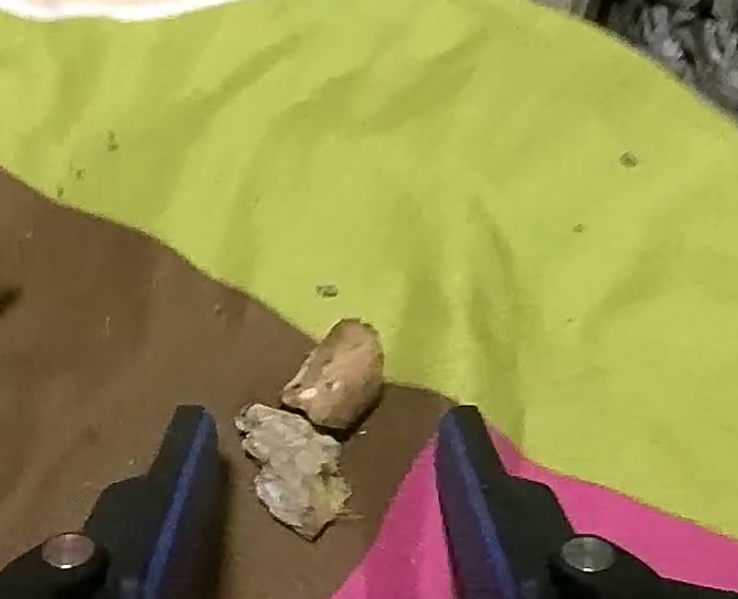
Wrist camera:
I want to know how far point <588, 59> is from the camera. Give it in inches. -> 9.6 in
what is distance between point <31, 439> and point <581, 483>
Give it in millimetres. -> 113 mm
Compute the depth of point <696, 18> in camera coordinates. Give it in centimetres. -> 118.9 cm
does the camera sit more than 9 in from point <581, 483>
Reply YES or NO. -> NO
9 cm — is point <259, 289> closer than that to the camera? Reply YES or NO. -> NO
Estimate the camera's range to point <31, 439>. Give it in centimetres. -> 12.7 cm
